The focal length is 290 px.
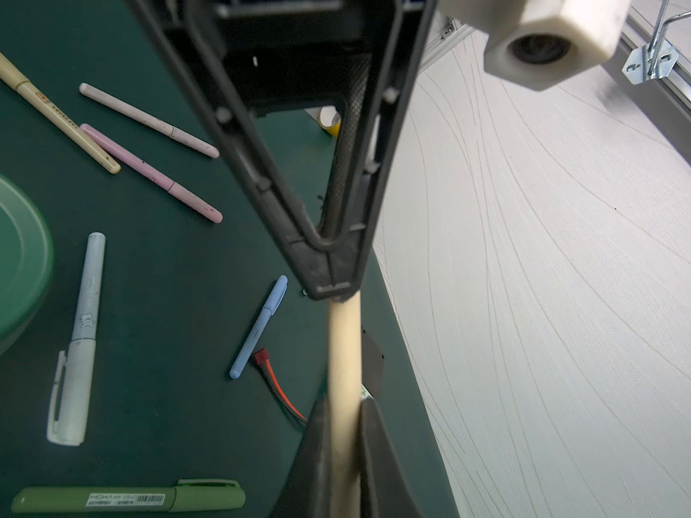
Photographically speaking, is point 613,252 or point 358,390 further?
point 613,252

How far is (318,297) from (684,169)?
65.3 cm

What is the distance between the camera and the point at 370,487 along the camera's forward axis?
2.49 inches

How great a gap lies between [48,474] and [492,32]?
296mm

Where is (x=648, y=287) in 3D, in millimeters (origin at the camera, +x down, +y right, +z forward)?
(41, 464, 447)

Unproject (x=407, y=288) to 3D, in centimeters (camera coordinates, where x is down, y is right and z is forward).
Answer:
(6.1, 14.3, 66.4)

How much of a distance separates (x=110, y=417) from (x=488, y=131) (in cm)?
71.6

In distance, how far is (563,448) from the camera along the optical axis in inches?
18.89

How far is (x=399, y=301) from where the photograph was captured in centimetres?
67.1

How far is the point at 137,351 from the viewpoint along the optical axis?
22.6 cm

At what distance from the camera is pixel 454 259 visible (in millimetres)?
616

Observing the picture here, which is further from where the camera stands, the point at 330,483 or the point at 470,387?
the point at 470,387

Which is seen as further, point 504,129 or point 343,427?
point 504,129

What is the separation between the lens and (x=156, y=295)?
253 mm

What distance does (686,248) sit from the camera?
43.0 centimetres

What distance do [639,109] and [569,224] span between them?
205 millimetres

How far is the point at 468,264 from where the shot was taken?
0.598 meters
